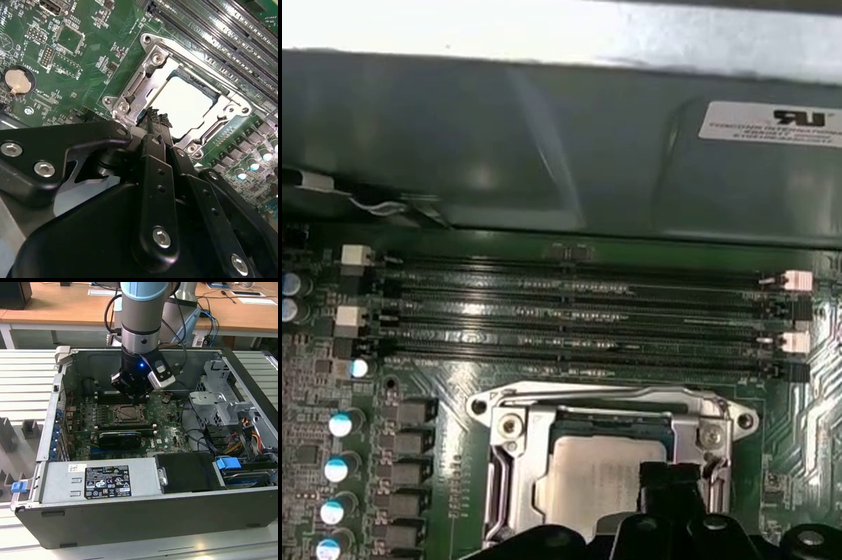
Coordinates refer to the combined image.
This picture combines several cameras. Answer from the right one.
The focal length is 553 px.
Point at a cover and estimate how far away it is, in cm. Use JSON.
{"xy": [514, 477], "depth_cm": 18.6}
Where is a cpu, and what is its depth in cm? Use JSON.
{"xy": [587, 480], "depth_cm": 18.5}
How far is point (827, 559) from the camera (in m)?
0.101
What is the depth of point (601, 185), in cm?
13.6
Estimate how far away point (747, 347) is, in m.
0.194
